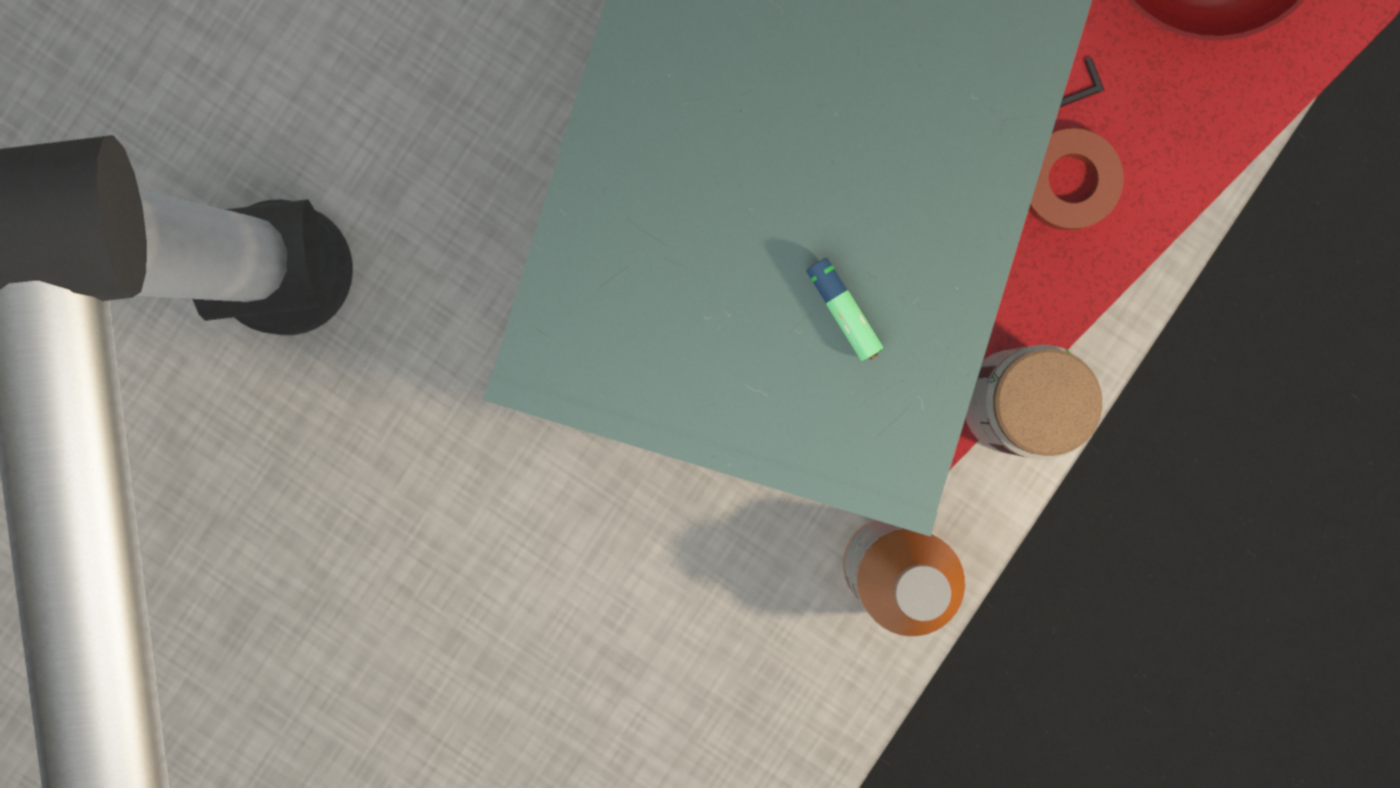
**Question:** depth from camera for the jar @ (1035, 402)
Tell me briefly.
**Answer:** Relative to the camera, the jar @ (1035, 402) sits at a depth of 117 centimetres.

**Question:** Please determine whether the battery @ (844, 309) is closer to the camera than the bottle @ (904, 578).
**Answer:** yes

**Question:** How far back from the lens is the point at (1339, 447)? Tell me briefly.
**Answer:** In camera coordinates, the point at (1339, 447) has a depth of 219 centimetres.

